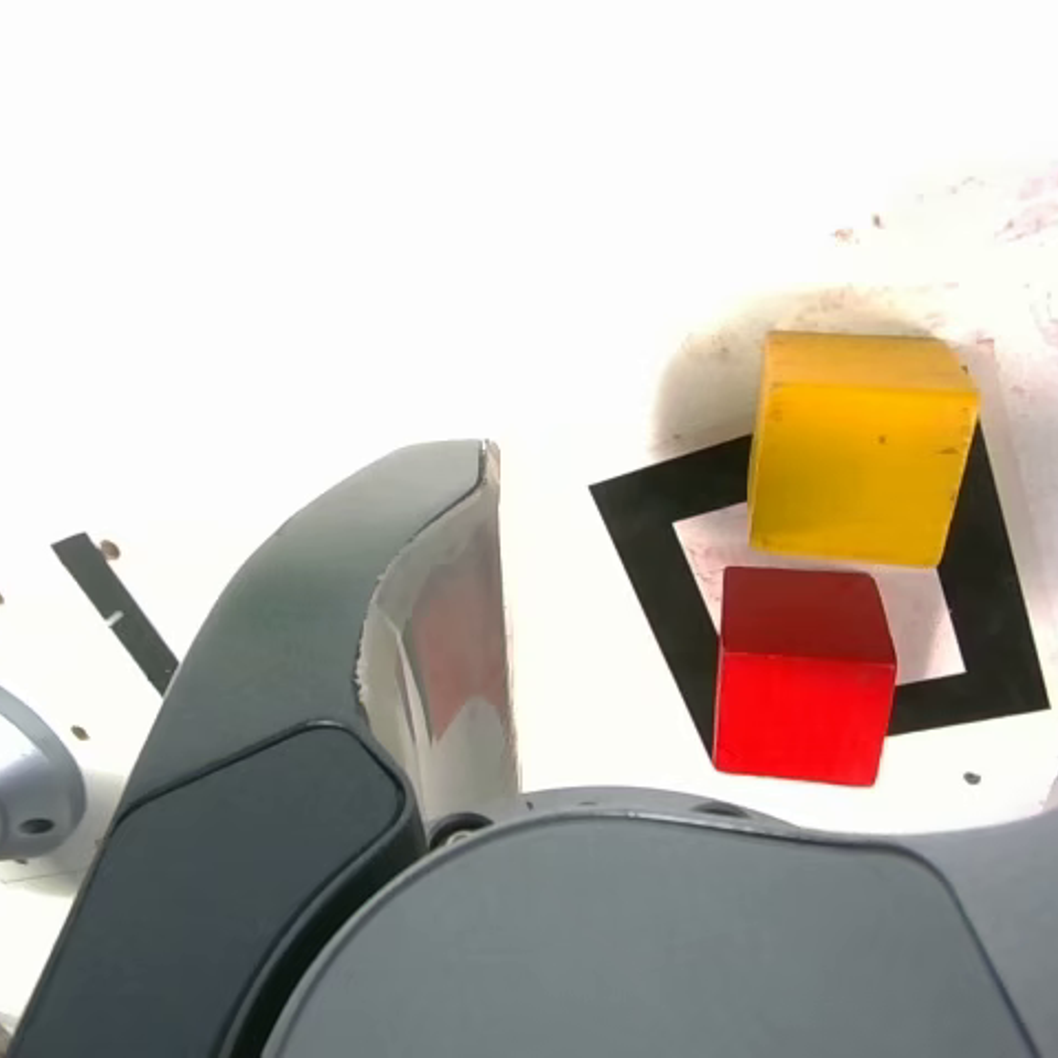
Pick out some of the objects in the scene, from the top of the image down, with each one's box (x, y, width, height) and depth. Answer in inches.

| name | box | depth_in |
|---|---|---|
| yellow cube | [749, 333, 230, 233] | 7.1 |
| red cube | [714, 566, 183, 219] | 8.0 |

